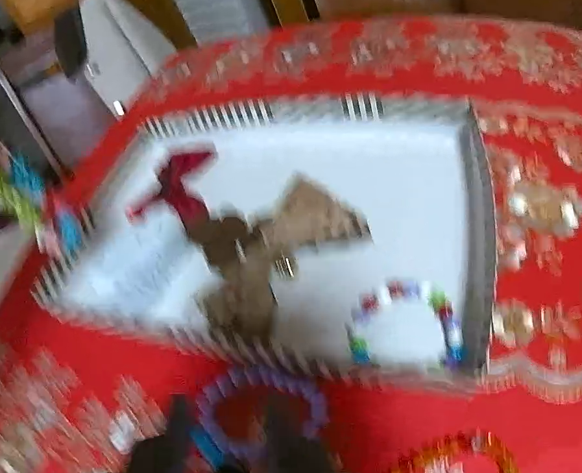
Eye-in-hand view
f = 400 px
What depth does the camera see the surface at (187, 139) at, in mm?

About 401 millimeters.

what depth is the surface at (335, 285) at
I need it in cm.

About 25.5 centimeters.

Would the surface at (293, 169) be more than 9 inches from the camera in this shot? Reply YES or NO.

YES.

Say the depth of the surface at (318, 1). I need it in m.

About 0.890 meters.

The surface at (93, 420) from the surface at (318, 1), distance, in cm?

About 100.4 centimeters.

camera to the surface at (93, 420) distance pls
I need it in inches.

About 9.1 inches.

